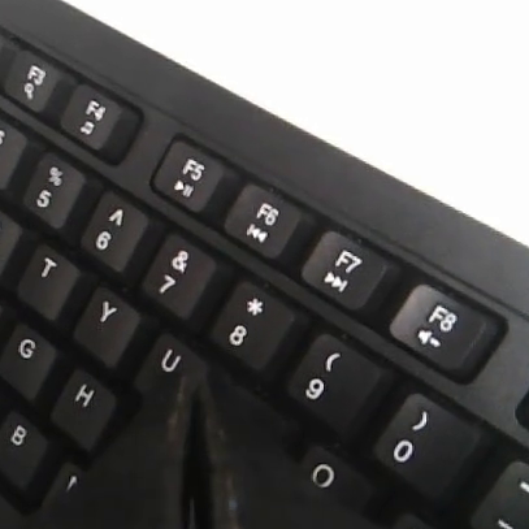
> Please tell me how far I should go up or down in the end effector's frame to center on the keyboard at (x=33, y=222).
3.0 centimeters up.
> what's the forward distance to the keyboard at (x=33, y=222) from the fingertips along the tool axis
5.1 centimeters forward.
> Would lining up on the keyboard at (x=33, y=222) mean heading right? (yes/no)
No
